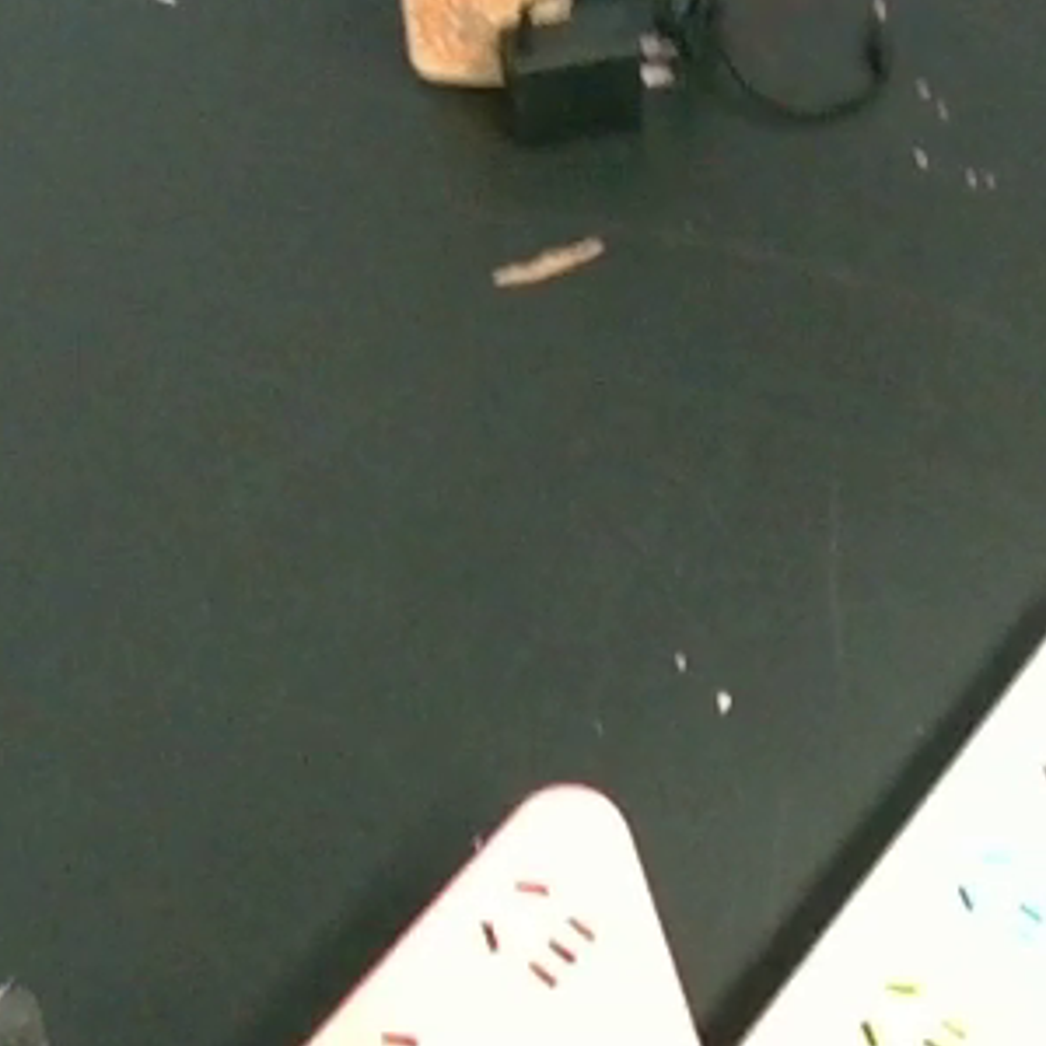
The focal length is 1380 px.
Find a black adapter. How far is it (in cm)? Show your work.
Position in the image: (571, 61)
Opposite edges: (502, 64), (641, 64)
Apparent size = 641 - 502 = 139 px
Real size ~ 5.1 cm
Depth = focal length * real size / apparent size = 1380 * 5.1 / 139 = 50.6 cm
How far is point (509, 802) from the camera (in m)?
0.37
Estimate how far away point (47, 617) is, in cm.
39.8
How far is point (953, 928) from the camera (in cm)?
32.9
